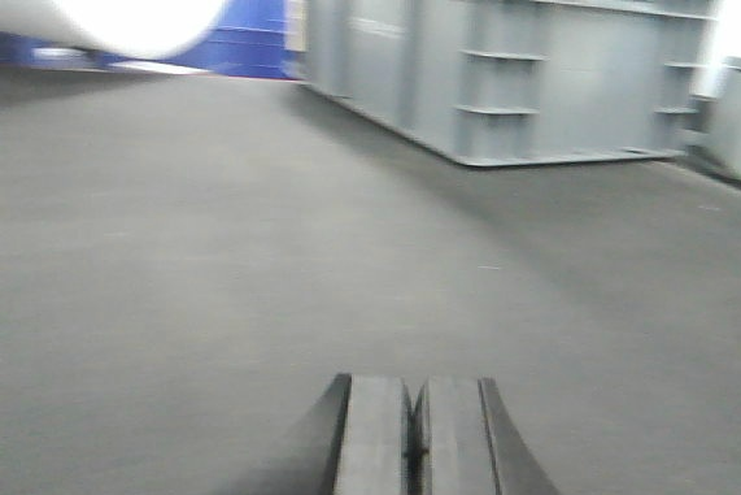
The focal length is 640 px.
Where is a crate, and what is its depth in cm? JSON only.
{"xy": [497, 83], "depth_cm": 77.7}
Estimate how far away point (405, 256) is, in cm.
53.2
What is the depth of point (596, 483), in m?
0.309
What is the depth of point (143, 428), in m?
0.310
